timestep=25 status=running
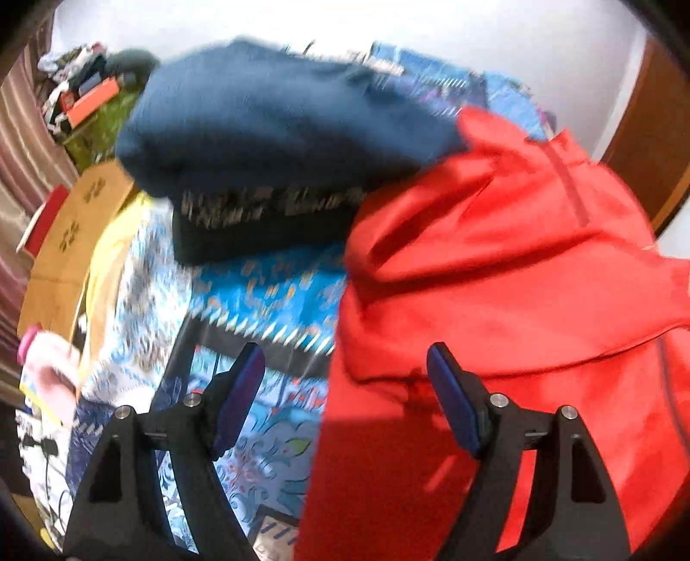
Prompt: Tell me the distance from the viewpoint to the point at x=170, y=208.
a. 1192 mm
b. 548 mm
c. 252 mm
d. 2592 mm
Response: c

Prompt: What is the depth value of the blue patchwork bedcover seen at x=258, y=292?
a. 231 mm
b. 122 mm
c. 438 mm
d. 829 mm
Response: a

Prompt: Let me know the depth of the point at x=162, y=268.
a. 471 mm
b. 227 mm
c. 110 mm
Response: b

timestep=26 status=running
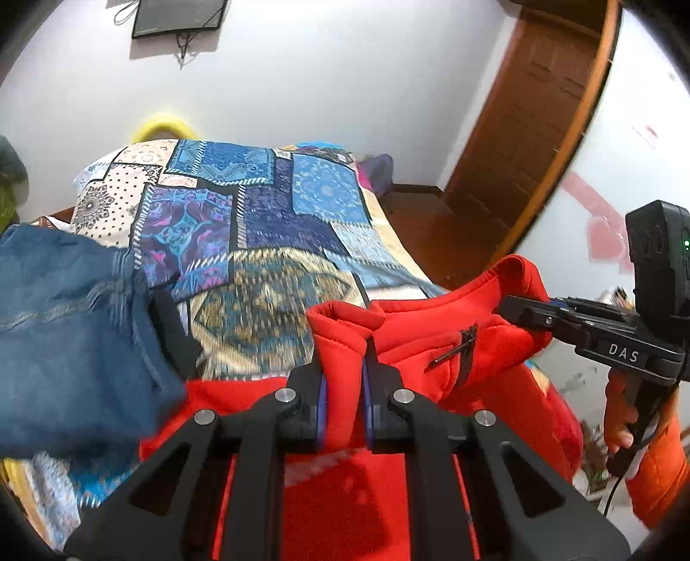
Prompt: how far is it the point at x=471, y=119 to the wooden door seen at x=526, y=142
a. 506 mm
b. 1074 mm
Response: a

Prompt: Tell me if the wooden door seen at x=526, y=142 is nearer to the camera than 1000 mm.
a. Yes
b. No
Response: b

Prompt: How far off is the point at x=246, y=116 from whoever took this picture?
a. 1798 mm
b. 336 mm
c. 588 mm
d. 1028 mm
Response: d

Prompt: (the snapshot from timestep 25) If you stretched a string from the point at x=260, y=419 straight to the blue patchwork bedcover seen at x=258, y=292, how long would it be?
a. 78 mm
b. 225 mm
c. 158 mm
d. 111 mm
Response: d

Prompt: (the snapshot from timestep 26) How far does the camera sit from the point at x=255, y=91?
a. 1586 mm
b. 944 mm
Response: b

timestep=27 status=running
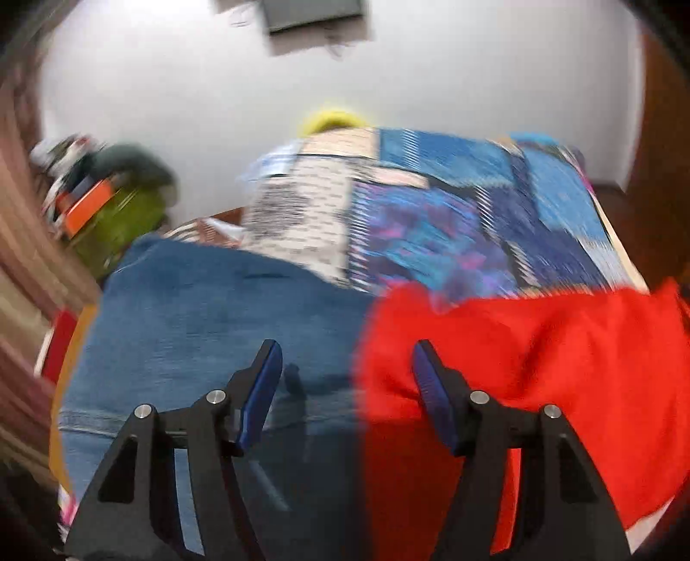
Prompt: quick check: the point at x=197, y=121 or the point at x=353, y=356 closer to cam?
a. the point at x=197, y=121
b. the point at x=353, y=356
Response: b

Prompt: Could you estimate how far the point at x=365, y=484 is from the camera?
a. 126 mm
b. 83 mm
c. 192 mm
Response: b

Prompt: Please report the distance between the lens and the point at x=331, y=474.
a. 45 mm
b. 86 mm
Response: b

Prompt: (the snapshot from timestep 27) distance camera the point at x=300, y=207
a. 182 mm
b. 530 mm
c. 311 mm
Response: c

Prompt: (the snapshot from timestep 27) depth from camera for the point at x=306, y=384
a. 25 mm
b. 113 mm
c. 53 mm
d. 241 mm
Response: b

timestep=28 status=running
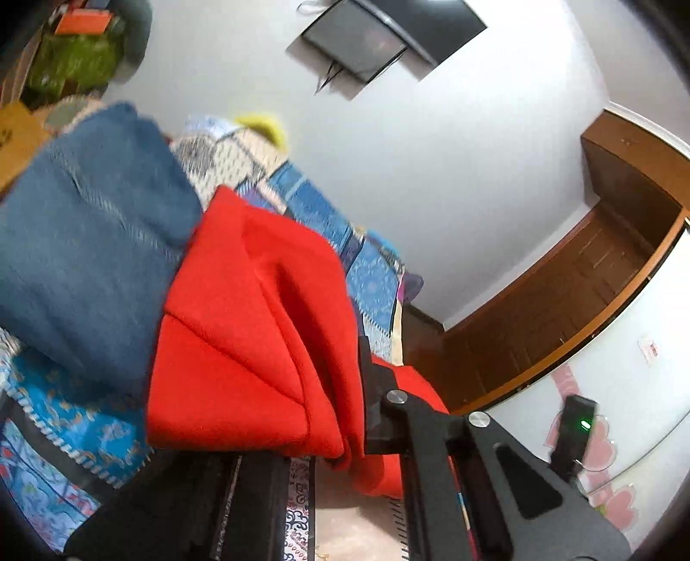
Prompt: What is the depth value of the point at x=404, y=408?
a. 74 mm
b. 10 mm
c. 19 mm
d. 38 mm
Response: a

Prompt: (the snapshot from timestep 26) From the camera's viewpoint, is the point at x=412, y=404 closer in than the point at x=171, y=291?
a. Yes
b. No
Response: a

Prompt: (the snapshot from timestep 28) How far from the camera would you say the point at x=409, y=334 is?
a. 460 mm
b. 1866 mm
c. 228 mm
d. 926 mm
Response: b

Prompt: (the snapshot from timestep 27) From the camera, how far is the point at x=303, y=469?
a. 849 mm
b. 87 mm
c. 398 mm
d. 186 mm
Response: b

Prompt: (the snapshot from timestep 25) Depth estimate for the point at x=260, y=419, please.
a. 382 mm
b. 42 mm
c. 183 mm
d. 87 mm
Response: c

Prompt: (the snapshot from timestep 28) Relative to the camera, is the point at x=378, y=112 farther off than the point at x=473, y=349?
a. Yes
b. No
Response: b

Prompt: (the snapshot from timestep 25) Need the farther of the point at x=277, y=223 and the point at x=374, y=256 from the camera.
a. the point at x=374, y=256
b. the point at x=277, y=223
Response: b

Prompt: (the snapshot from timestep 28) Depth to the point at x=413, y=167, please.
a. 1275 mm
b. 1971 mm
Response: a

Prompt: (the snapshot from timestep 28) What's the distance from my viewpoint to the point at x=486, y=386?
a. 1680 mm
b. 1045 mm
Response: a

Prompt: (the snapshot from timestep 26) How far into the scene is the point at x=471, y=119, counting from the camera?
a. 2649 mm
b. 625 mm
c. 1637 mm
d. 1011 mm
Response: c

